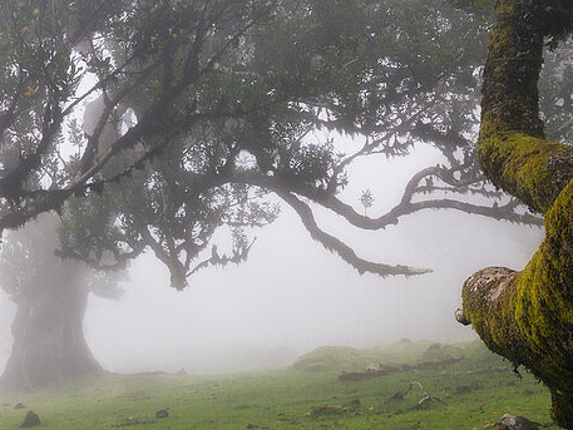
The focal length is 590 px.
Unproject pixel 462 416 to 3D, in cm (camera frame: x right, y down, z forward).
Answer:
(350, 417, 1459)

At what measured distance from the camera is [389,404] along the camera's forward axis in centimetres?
1777

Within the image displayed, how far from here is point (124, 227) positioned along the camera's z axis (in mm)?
25088

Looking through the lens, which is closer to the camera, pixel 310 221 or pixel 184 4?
pixel 184 4

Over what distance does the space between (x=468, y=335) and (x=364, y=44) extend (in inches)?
1702

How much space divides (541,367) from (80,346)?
3596 cm

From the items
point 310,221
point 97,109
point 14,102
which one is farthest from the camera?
point 97,109

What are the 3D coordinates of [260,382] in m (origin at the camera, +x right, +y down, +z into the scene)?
(-1.47, 7.34, 28.12)

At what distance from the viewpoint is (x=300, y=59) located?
22.9 m

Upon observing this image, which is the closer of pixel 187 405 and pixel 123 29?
pixel 123 29

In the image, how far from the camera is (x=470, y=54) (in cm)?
2381

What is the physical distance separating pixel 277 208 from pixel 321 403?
1708 cm

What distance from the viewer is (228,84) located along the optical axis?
67.2 feet

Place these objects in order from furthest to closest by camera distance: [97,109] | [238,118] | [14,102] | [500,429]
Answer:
[97,109] → [238,118] → [14,102] → [500,429]

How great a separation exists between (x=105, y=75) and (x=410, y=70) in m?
11.1

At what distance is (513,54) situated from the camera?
9247 mm

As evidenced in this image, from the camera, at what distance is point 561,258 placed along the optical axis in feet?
14.2

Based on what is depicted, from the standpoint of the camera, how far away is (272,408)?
19607 mm

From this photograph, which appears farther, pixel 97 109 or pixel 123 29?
pixel 97 109

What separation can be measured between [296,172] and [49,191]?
9127 mm

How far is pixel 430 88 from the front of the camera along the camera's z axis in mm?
23191

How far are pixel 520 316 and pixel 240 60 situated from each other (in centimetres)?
2184

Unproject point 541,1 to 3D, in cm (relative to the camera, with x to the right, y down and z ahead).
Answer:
(371, -328, 963)
